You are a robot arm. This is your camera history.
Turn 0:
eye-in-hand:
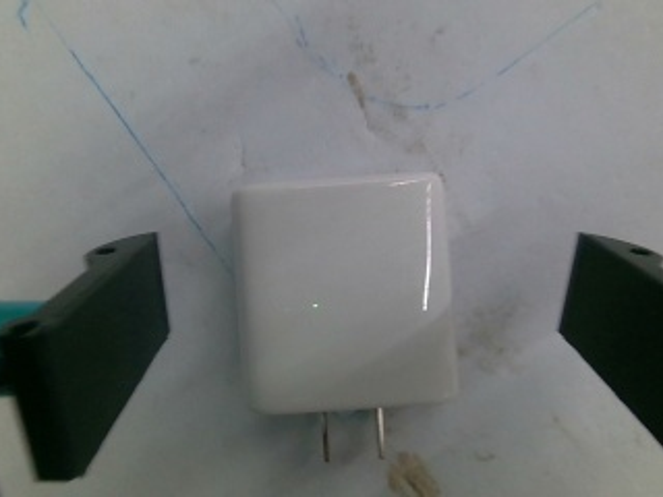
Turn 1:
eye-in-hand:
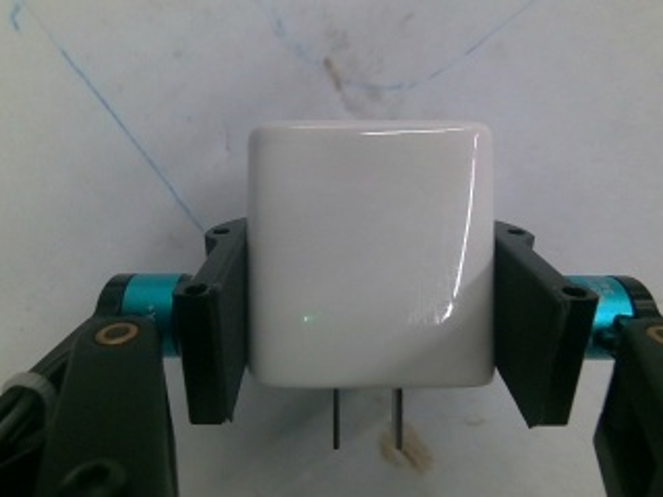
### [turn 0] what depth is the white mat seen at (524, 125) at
~12.1 cm.

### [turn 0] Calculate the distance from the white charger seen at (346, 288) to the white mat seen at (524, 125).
~7.0 cm.

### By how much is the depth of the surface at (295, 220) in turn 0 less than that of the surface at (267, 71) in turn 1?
3.5 cm.

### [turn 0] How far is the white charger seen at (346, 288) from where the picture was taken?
~9.3 cm.

